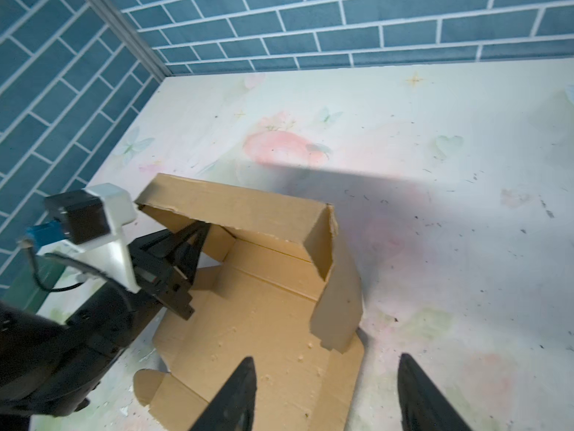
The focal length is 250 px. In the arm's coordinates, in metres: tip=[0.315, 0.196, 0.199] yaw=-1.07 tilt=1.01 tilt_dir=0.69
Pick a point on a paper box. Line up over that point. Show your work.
Paper box: pixel (261, 300)
Going straight down, the gripper lands at: (376, 372)
Error right in the image ≈ -0.135 m
Error up in the image ≈ 0.076 m
Image right, in the arm's axes = (cos(yaw), sin(yaw)) = (cos(-1.07), sin(-1.07)) = (0.480, -0.877)
Image up, in the arm's axes = (-sin(yaw), cos(yaw)) = (0.877, 0.480)
Move = error right · image right + error up · image up = -0.135 · (0.480, -0.877) + 0.076 · (0.877, 0.480) = (0.002, 0.155) m
Target = tip + move = (0.315, 0.196) + (0.002, 0.155) = (0.317, 0.351) m
Length of the move = √(0.002² + 0.155²) = 0.155 m
Already lined up (within 0.02 m)? 0.155 ≥ 0.02, so no
